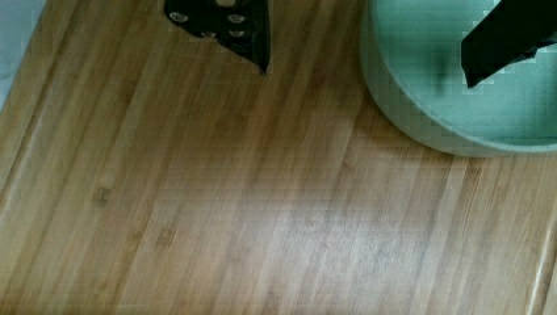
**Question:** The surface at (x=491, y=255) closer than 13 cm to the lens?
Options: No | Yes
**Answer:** No

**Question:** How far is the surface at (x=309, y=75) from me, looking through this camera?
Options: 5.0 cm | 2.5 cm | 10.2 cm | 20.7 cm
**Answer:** 20.7 cm

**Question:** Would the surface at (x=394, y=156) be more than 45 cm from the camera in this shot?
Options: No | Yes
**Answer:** No

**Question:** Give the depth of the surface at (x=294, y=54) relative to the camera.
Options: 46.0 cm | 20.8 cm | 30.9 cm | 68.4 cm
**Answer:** 20.8 cm

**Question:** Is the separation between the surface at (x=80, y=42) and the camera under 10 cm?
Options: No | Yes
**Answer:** No

